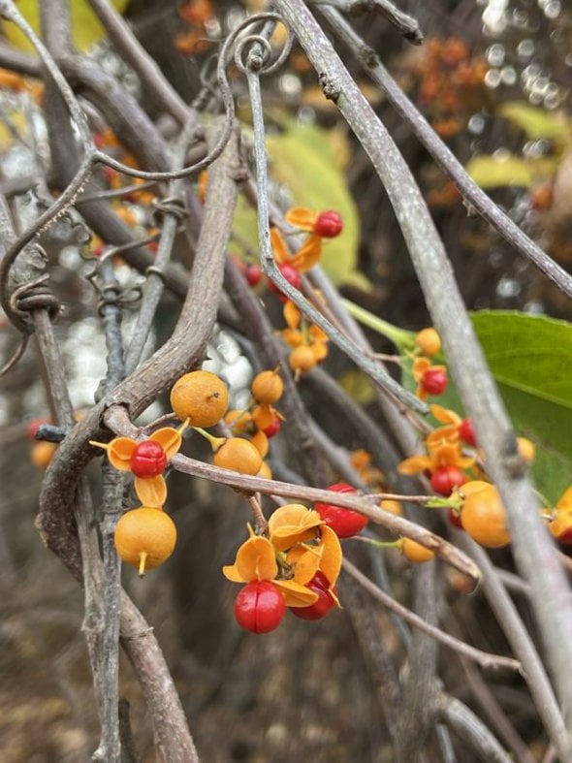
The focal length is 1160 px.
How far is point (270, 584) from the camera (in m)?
0.15
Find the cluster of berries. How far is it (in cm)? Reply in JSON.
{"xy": [153, 458], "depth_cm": 13.7}
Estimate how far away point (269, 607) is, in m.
0.15
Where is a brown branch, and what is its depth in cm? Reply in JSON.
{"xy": [428, 627], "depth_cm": 18.3}
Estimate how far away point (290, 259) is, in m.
0.21
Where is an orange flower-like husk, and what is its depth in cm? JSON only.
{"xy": [253, 561], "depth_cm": 14.8}
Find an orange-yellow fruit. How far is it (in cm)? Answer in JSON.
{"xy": [485, 516], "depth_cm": 15.6}
